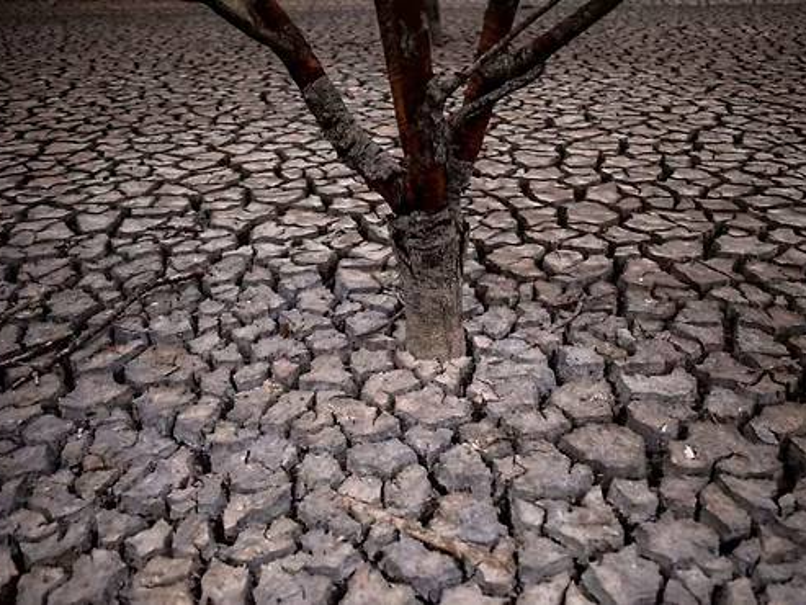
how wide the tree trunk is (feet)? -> 0.5 ft
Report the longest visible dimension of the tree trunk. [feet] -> 1.2 ft
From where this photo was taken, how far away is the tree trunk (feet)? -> 6.2 ft
